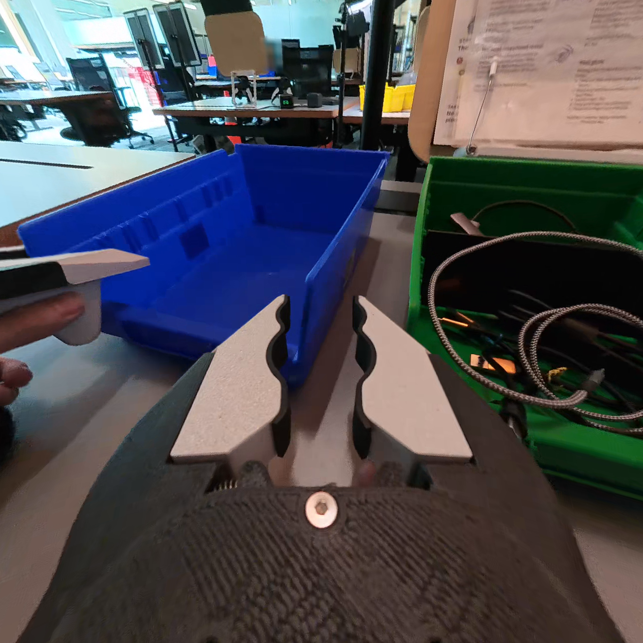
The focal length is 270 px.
The camera sees the point at <45, 27> at a depth of 403 cm.
By my estimate, the point at <318, 173> is 36 cm from the camera.
Relative to the camera, the point at <500, 388> sits at a depth of 13 cm.
